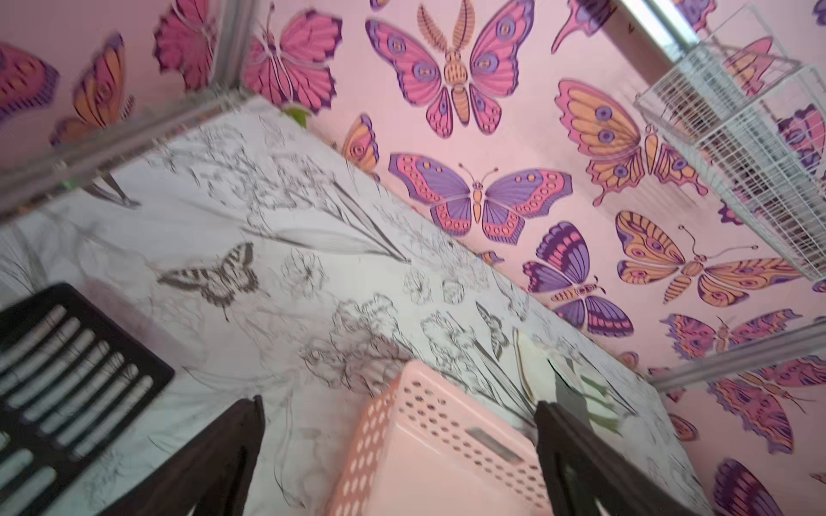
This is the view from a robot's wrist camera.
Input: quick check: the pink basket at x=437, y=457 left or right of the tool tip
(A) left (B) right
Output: (B)
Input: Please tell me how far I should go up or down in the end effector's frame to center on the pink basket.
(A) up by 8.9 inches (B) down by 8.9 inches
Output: (B)
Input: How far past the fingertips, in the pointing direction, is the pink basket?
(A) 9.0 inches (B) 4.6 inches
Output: (B)
